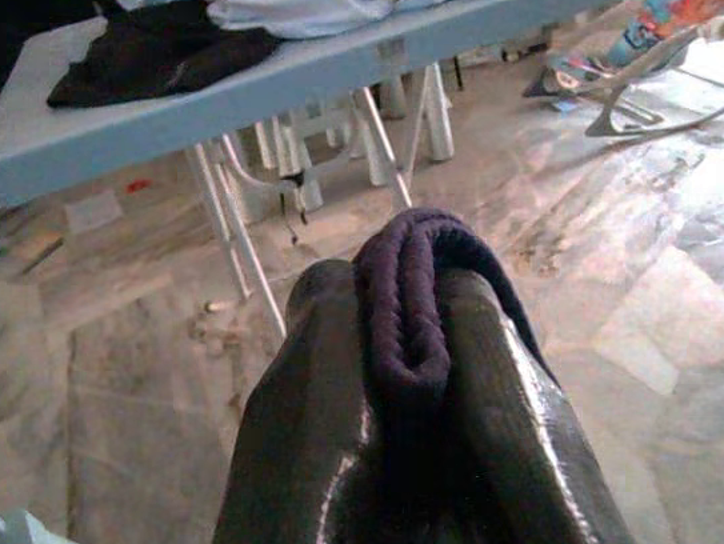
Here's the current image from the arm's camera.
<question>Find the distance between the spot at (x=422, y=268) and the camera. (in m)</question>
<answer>Approx. 0.075 m</answer>
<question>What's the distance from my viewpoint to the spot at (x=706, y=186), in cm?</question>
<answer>Approx. 139.9 cm</answer>
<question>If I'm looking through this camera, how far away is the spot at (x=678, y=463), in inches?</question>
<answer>Approx. 35.0 in</answer>
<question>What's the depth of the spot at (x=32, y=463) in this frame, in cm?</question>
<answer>Approx. 109.9 cm</answer>
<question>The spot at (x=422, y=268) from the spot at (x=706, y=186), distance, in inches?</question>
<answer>Approx. 63.1 in</answer>
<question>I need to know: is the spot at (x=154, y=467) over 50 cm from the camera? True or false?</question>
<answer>True</answer>
